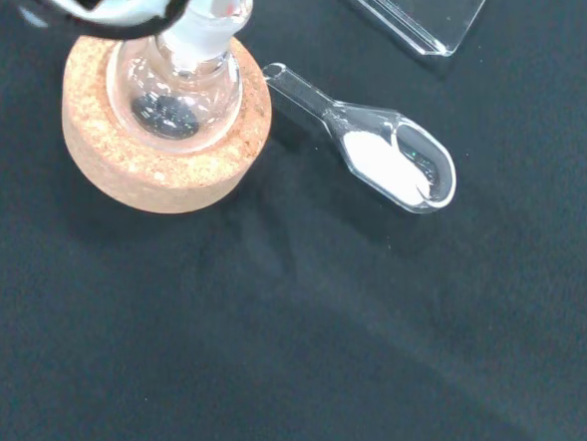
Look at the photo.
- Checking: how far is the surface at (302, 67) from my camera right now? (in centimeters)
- approx. 29.9 centimeters
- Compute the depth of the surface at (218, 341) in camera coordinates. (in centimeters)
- approx. 23.9 centimeters
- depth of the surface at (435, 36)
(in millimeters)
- approx. 341 millimeters
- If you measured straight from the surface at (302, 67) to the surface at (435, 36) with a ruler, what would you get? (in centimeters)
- approx. 9.0 centimeters
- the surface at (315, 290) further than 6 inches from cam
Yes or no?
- yes
